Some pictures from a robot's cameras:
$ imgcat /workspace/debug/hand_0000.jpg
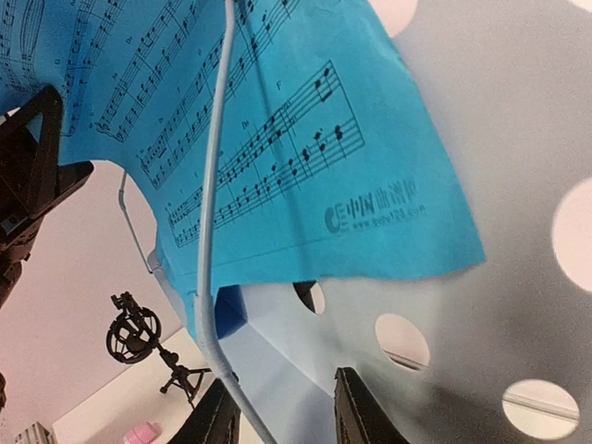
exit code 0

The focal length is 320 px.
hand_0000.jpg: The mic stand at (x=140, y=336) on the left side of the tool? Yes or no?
Yes.
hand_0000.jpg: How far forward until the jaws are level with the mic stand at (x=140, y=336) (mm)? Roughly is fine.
246 millimeters.
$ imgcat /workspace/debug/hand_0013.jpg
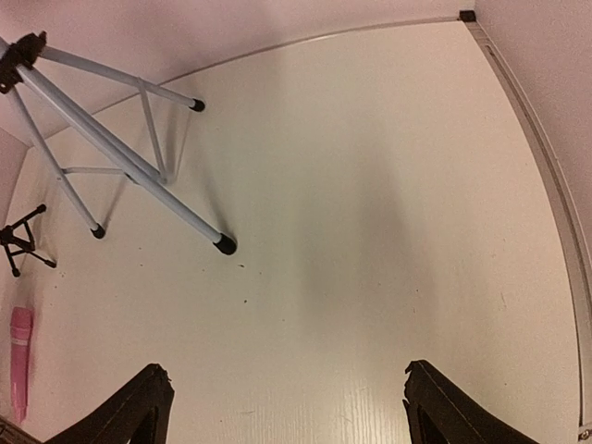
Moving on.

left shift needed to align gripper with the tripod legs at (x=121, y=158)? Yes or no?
Yes.
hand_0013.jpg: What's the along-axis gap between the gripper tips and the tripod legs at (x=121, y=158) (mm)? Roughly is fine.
216 millimeters.
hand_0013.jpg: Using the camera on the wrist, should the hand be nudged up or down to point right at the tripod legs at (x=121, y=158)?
Up.
